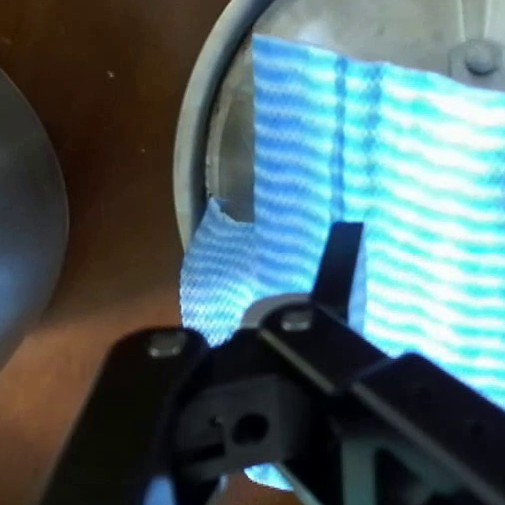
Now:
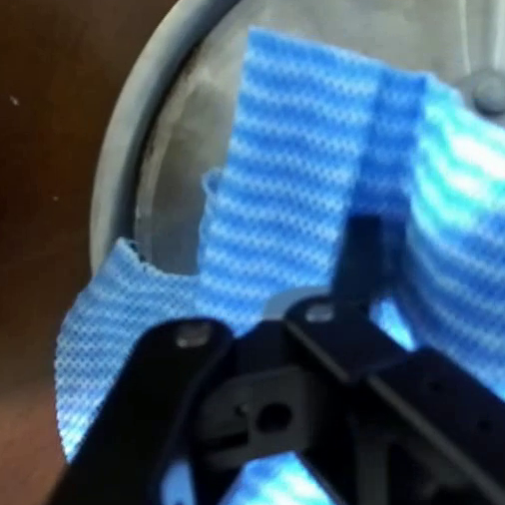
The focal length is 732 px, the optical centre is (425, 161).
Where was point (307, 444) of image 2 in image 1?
on the gripper
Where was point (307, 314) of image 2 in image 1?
on the gripper
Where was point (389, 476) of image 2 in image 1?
on the gripper
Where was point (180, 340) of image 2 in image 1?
on the gripper
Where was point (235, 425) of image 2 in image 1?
on the gripper
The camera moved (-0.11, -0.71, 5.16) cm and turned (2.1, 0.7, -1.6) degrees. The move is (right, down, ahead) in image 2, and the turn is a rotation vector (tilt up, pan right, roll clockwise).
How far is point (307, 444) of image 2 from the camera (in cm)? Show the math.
Same point in image 1: it moves with the camera, so can't triangulate
Depth by eye ≈ 11.5 cm
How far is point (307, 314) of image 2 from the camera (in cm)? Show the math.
Same point in image 1: it moves with the camera, so can't triangulate
Depth by eye ≈ 11.6 cm
